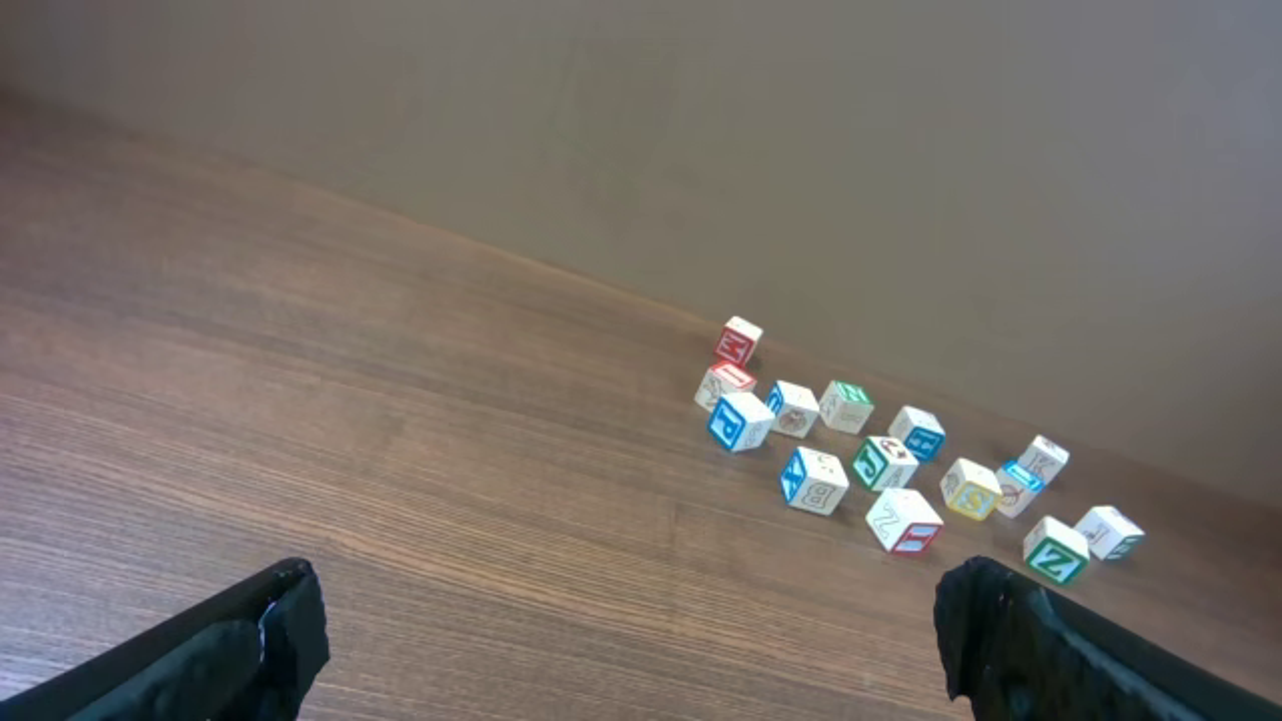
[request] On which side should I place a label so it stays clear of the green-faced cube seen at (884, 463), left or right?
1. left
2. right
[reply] 1
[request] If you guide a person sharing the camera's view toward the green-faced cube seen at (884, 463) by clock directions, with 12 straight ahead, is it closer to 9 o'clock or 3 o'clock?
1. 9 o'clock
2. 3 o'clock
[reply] 2
